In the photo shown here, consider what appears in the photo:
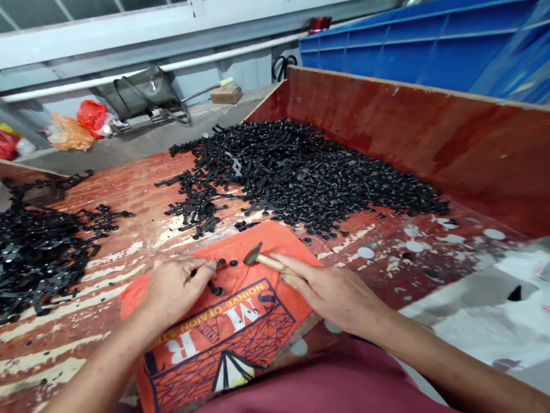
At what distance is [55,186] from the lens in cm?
45.9

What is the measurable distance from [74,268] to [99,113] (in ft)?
1.84

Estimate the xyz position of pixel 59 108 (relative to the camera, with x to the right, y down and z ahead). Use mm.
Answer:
(-684, -418, 447)

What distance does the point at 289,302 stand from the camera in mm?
294

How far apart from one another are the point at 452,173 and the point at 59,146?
1.04 meters

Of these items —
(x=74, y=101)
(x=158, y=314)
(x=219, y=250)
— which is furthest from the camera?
(x=74, y=101)

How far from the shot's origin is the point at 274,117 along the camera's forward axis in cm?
71.6

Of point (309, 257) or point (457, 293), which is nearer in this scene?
point (309, 257)

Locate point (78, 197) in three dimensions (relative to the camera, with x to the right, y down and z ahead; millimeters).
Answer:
(-624, -37, 462)

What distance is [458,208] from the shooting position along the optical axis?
0.45 m

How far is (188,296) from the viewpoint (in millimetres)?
204

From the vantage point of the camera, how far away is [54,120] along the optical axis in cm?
38.2

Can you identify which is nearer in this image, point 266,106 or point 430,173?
point 430,173

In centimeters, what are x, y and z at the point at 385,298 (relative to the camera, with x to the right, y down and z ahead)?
(17.1, 19.5, 32.3)

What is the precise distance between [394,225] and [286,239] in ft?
0.75

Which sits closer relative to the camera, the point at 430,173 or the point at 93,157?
the point at 430,173

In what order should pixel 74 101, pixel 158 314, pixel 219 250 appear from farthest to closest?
1. pixel 74 101
2. pixel 219 250
3. pixel 158 314

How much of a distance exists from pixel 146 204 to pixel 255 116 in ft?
1.91

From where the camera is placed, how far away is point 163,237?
1.245 ft

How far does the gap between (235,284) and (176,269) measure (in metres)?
0.12

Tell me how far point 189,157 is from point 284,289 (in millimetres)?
591

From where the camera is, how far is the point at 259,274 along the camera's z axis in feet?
1.04

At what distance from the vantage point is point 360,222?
0.42 meters
